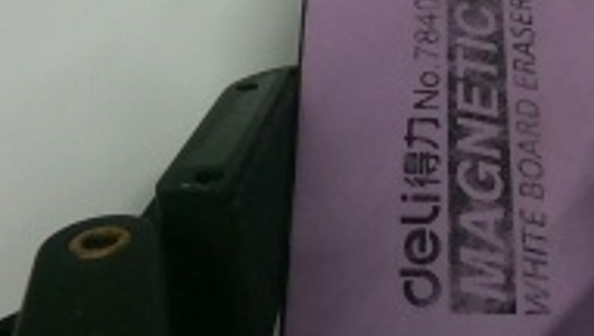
Prompt: Distance from camera: which is greater, the spot at [281, 1] or the spot at [408, 110]?
Response: the spot at [281, 1]

Prompt: Who's closer to the camera, the spot at [440, 104] or the spot at [132, 203]?
Response: the spot at [440, 104]

Prompt: I want to know how far the spot at [315, 216] is from the camera. Measure in mm.
Response: 83 mm

